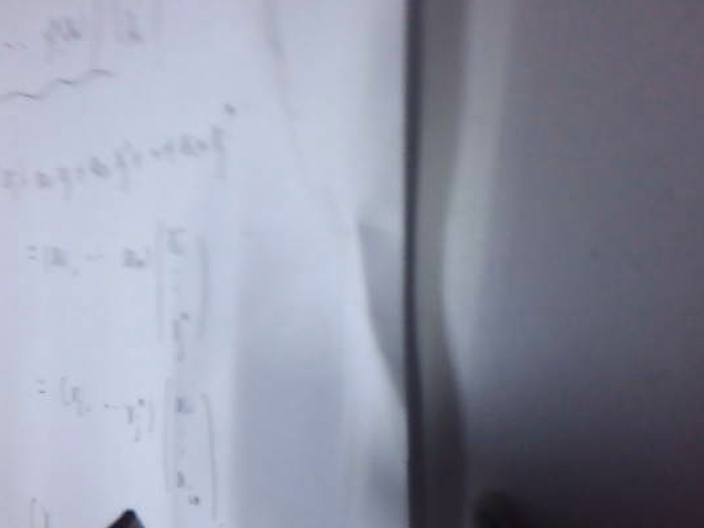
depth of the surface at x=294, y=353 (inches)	5.0
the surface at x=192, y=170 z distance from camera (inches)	5.7
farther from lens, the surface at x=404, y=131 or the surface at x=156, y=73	surface at x=156, y=73
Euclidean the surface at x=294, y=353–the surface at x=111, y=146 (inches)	3.2
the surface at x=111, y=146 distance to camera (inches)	6.5
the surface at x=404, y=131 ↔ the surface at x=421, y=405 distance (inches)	2.0
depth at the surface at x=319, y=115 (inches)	4.7
